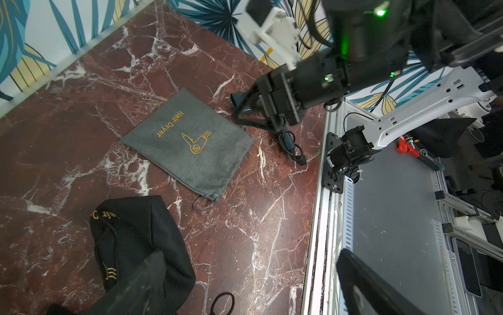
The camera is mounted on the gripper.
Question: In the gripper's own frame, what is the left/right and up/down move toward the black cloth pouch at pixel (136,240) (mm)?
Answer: 178 millimeters left; 143 millimeters down

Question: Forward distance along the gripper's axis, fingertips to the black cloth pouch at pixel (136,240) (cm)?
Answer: 12.7 centimeters

